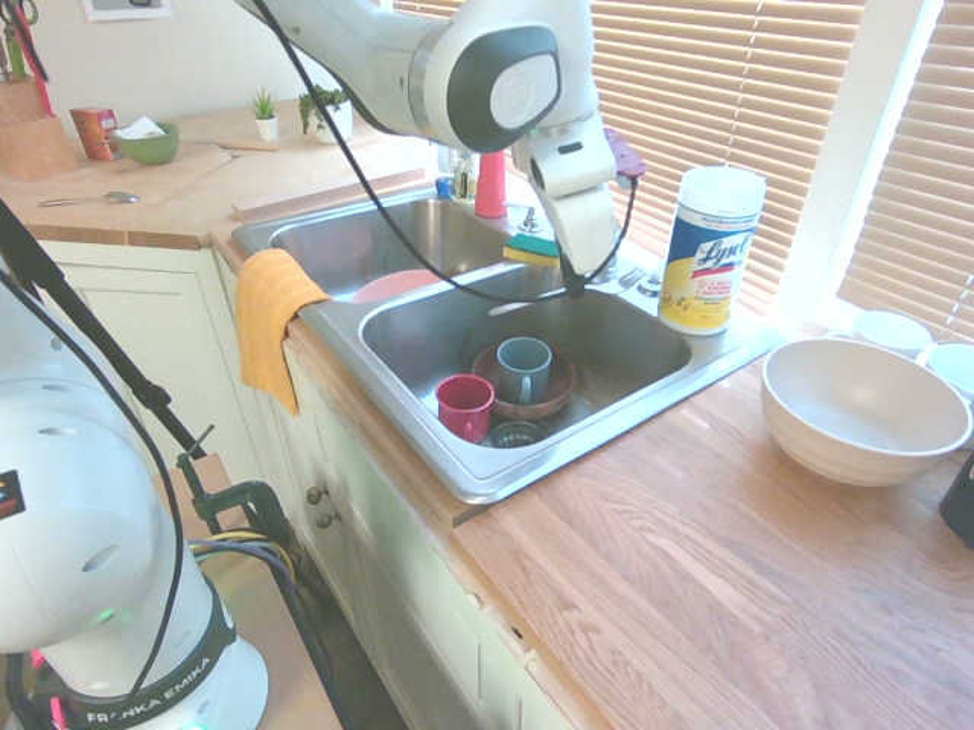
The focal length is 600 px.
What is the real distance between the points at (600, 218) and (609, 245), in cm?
3.0
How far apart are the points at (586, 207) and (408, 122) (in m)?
0.17
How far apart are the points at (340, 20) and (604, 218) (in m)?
0.27
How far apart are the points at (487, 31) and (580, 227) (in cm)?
17.6
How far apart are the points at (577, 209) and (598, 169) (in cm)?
3.7
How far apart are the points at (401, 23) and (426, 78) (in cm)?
8.1
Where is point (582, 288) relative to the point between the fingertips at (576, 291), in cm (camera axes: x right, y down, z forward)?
0.5, -0.2, -1.3
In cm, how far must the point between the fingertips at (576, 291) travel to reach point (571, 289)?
1.7
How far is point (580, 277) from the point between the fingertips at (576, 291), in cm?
3.0
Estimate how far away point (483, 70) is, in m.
0.43
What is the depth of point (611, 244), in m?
0.55
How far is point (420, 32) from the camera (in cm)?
47.1
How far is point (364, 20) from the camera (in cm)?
47.8
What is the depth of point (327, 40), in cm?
46.1
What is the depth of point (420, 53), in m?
0.46
